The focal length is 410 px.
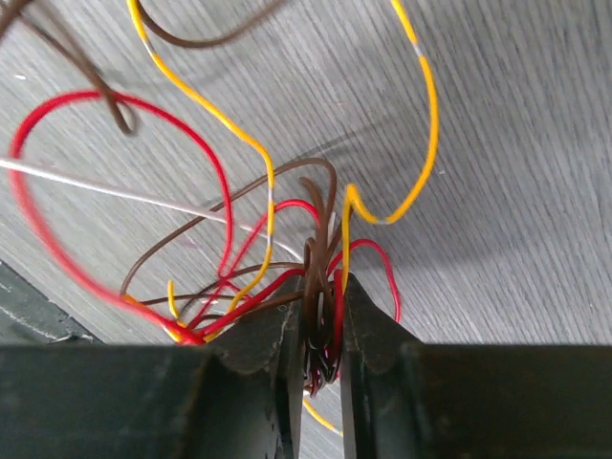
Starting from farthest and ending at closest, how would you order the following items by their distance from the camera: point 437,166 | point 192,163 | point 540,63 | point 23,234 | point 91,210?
point 23,234 > point 91,210 > point 192,163 > point 437,166 > point 540,63

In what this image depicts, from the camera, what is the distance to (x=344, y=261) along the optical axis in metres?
0.132

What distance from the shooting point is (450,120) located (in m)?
0.113

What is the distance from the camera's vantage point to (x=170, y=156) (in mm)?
148

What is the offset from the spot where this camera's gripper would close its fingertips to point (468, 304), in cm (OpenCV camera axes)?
(5.6, 1.2, 0.6)

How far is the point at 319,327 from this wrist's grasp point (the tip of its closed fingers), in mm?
35

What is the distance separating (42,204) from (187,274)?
68 mm

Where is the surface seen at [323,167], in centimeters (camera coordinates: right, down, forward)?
(0.6, -2.0, 13.4)

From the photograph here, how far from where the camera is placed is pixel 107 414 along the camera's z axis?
3.2 centimetres

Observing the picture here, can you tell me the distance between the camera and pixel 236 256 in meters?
0.170

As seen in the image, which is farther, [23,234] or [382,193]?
[23,234]

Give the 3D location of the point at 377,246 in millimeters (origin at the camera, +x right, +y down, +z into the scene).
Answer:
(26, 6, 147)

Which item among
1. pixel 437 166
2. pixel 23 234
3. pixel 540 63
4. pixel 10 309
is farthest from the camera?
pixel 10 309

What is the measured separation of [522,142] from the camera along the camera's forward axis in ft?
0.365

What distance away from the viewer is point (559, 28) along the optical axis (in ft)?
0.304

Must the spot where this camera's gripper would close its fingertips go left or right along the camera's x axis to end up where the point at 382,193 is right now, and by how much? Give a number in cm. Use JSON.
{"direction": "right", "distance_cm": 1.9}

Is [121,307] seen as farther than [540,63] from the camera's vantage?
Yes

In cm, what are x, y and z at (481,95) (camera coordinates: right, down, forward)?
(4.7, -3.6, 10.7)

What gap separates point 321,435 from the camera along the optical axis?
0.257 m

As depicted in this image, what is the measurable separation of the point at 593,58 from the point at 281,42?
7.8 cm

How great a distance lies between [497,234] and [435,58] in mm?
61

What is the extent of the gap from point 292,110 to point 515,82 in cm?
6.2

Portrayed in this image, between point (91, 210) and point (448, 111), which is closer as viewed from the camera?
point (448, 111)

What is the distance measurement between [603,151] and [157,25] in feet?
0.422

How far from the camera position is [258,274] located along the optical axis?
0.157 meters

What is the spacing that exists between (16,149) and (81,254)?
0.181 ft

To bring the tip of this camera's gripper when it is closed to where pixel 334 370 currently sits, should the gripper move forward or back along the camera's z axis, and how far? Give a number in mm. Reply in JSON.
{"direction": "back", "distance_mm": 30}
